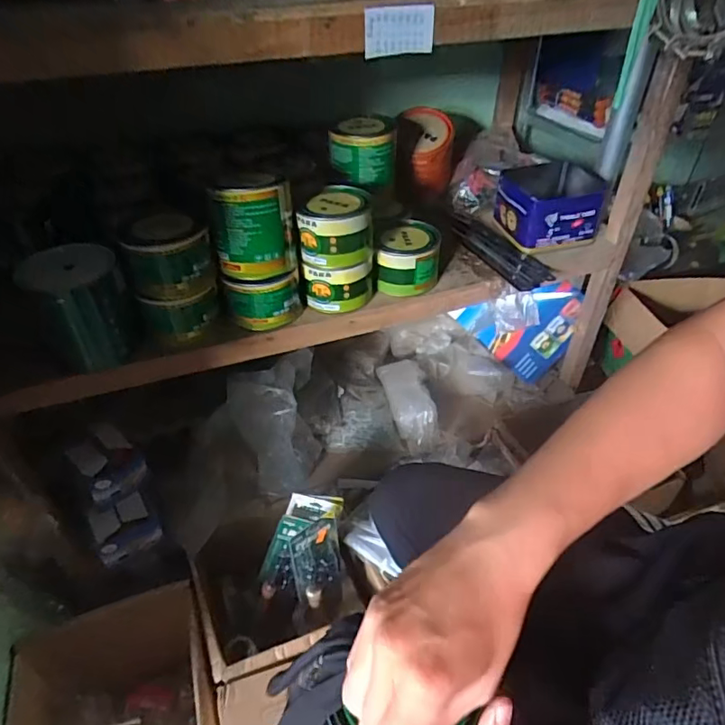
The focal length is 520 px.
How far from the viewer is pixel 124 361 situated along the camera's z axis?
0.643 m

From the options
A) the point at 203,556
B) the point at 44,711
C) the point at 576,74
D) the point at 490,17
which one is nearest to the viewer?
the point at 490,17

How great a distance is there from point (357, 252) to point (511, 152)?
0.483m

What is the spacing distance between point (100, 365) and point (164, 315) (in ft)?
0.323

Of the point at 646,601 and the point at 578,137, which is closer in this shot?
the point at 646,601

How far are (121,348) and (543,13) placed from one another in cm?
61.6

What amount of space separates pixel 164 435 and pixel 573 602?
2.599ft

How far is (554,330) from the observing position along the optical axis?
1.060 metres

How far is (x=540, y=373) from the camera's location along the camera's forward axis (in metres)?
1.076

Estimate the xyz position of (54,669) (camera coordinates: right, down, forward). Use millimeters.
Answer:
(-458, 456, 764)

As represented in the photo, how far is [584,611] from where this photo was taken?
425 millimetres

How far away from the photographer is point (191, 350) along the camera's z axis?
661mm

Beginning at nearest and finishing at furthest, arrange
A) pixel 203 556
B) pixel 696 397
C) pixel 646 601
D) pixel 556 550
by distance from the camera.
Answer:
pixel 556 550 → pixel 696 397 → pixel 646 601 → pixel 203 556

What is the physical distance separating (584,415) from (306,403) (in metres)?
0.666

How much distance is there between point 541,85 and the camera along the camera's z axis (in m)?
1.024

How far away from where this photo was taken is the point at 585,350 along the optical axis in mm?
1030

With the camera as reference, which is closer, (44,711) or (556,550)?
(556,550)

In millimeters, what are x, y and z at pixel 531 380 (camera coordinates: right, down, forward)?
(353, 37, 1078)

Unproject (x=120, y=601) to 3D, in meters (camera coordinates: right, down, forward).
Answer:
(-0.384, 0.378, 0.816)

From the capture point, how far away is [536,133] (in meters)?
1.033

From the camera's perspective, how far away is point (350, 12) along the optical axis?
489 millimetres

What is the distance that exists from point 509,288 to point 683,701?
0.585 meters

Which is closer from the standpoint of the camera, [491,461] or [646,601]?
[646,601]
